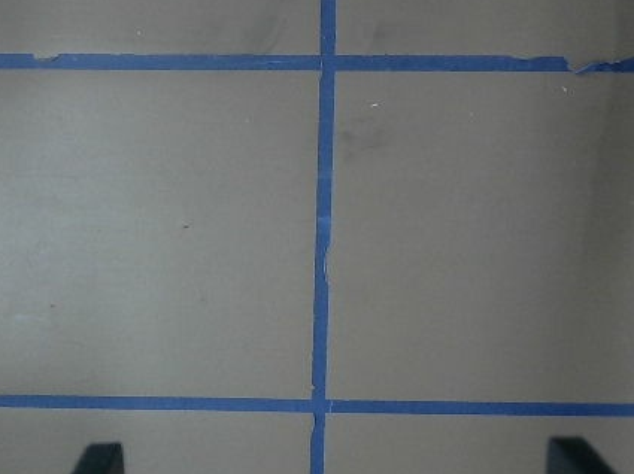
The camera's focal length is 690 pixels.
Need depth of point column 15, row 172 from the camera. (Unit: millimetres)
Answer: ~452mm.
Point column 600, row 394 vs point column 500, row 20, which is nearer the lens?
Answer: Point column 500, row 20.
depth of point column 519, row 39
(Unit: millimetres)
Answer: ~439mm.
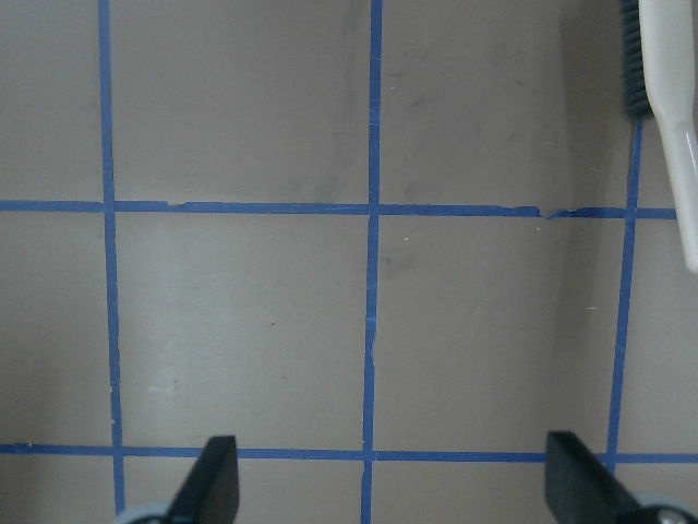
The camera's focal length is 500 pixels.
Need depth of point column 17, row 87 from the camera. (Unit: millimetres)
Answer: ~453mm.
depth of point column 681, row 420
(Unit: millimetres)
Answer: ~489mm.
